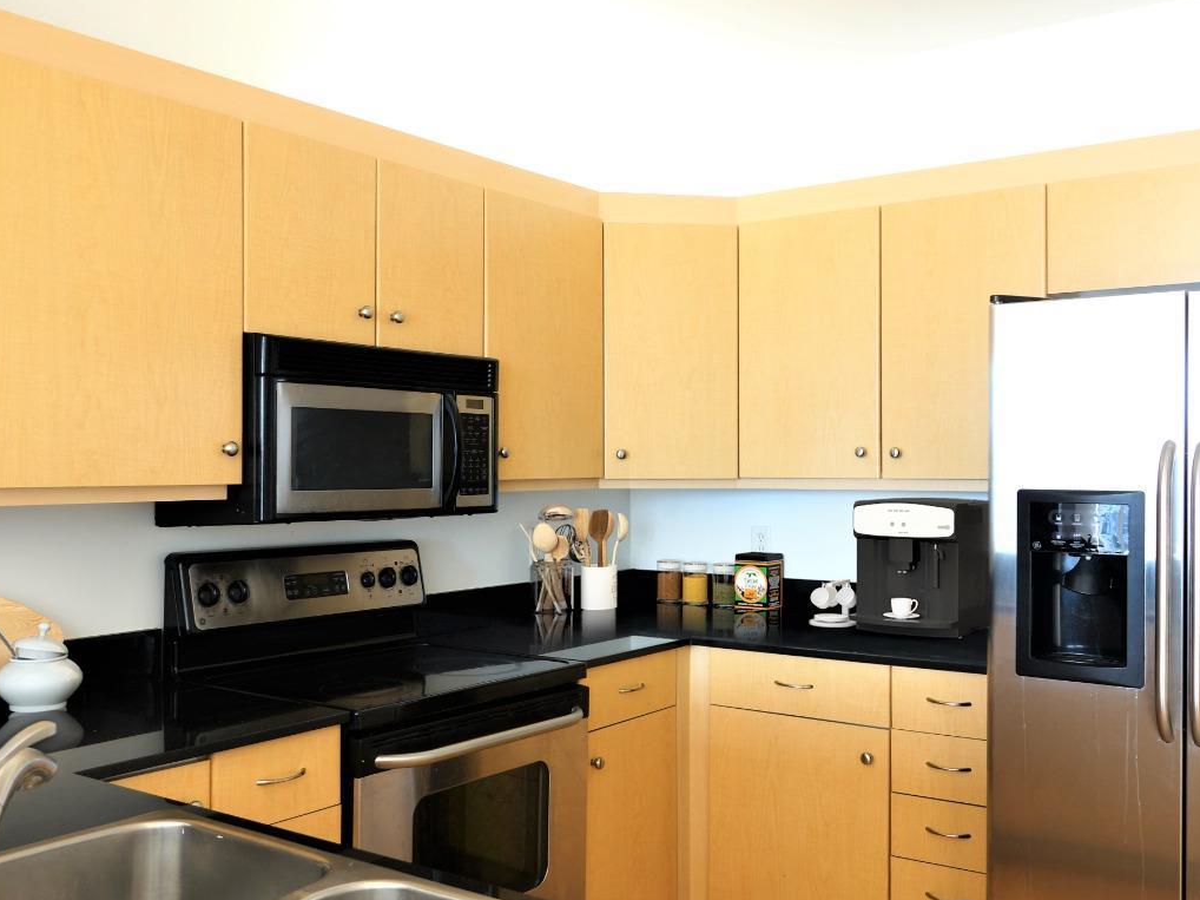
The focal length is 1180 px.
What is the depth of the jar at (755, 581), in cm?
393.4
